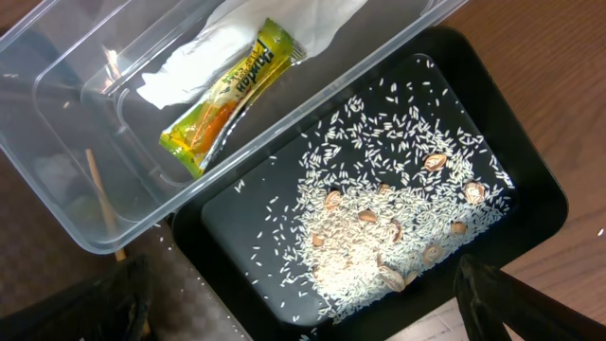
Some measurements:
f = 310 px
Operator: fingertips to the snack wrapper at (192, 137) under 10 cm? Reply YES or NO.
Robot: NO
Operator: Sideways, where's the black tray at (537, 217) compared to the fingertips? Reply in plain English.
Robot: 20.1 cm to the right to line up with the black tray.
Operator: With 8 cm more along my pointing direction, would I still be short of the black tray? Reply YES or NO.
Robot: YES
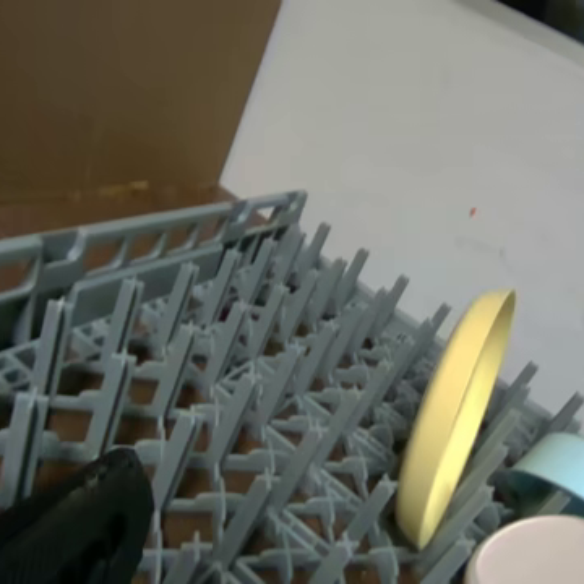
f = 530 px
Operator: fingertips to the round yellow plate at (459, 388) under 8 cm? Reply YES or NO.
Robot: NO
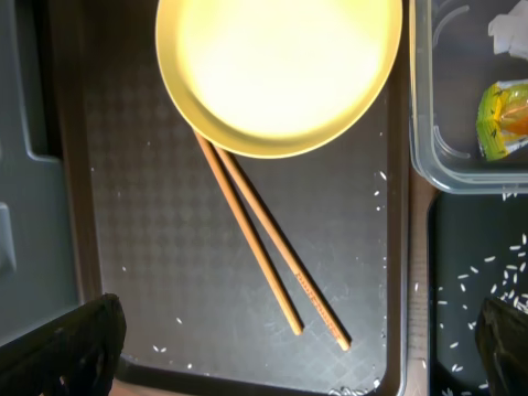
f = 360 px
Operator: fingertips to the round yellow plate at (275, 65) under 15 cm? Reply YES or NO.
Robot: NO
